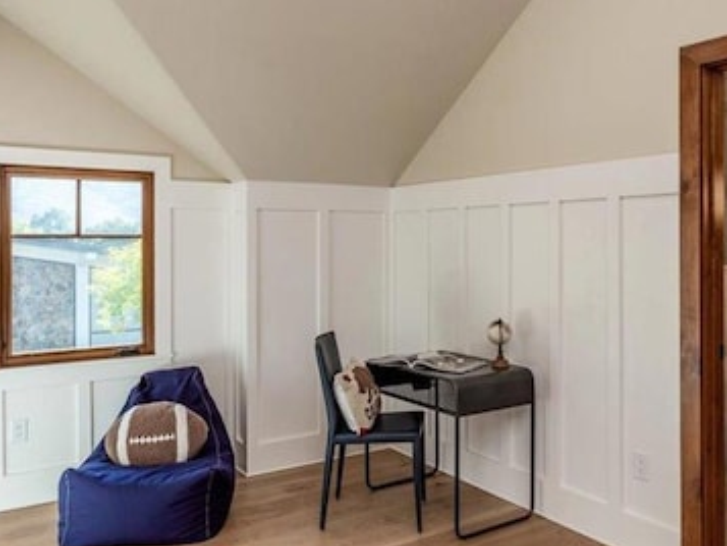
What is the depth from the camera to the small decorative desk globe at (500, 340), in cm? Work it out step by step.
Opposite edges: (499, 317), (499, 370)
Actual size parallel to the image plane ≈ 26.2 cm
Apparent size = 370 - 317 = 53 px
Focal length ≈ 690 px
Distance from the camera = focal length · actual size / apparent size = 690 · 26.2 / 53 = 341.1 cm
